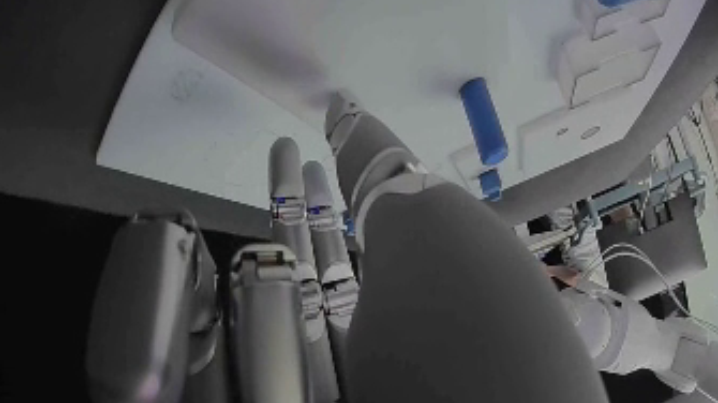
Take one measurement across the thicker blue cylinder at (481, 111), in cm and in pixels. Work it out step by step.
True span ~ 4.4 cm
Endpoints: (471, 79), (497, 163)
Span in pixels = sqrt((497 - 471)**2 + (163 - 79)**2) = 88 px
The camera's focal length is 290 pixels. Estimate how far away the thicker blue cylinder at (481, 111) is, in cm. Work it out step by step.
Depth = focal length * true span / span in pixels = 290 * 4.4 / 88 = 14.5 cm
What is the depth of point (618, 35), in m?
0.12
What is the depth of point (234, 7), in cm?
8.6
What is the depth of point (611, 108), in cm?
21.5
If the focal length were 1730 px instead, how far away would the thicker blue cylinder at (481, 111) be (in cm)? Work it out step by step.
Depth = focal length * true span / span in pixels = 1730 * 4.4 / 88 = 86.5 cm
